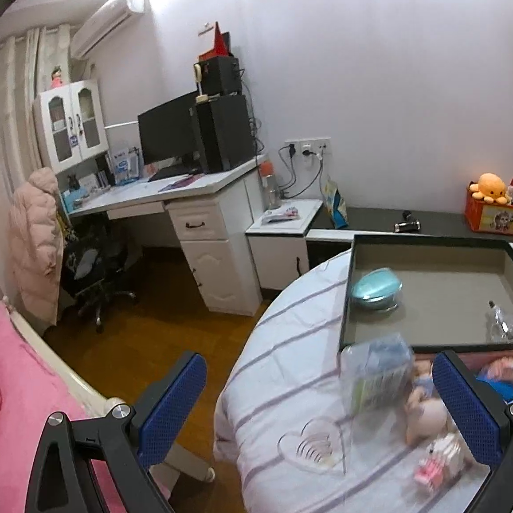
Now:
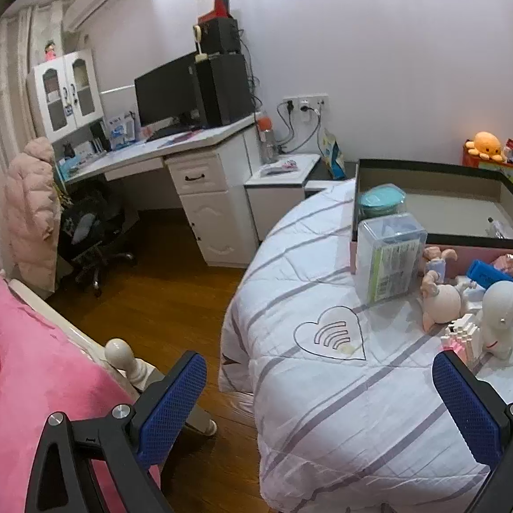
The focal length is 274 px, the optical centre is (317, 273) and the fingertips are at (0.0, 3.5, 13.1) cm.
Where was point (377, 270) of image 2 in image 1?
[360, 392]
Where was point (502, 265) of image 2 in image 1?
[496, 372]
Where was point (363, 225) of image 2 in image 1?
[348, 347]
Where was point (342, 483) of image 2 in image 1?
out of view
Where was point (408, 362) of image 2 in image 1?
[386, 476]
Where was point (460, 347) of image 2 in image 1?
[437, 470]
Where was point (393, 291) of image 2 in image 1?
[379, 402]
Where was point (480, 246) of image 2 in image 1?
[474, 352]
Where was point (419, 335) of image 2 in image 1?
[401, 448]
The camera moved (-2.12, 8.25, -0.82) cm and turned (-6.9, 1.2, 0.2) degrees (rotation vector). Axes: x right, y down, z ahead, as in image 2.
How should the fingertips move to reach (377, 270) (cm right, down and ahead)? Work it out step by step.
In image 1: (360, 392)
Lens distortion: too large to triangulate
Depth by eye: about 24.5 cm
Right of the camera = (x - centre x) * depth / focal length = (377 - 317) * 24.5 / 274 = 5.4 cm
Down from the camera = (y - centre y) * depth / focal length = (270 - 273) * 24.5 / 274 = -0.3 cm
From the fingertips = (right, down, depth) - fingertips = (5.4, -0.3, 24.5) - (0.0, 3.5, 13.1) = (5.4, -3.8, 11.4) cm
Would closing now pinch that exact spot? no
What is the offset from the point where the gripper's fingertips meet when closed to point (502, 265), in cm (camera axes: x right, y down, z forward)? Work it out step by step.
In image 1: (496, 372)
Lens distortion: too large to triangulate
Depth by eye: about 25.1 cm
Right of the camera: about 20.2 cm
Down from the camera: about -0.9 cm
From the fingertips = (right, down, depth) - fingertips = (20.2, -0.9, 25.1) - (0.0, 3.5, 13.1) = (20.2, -4.4, 12.0) cm
Would closing now pinch that exact spot? no
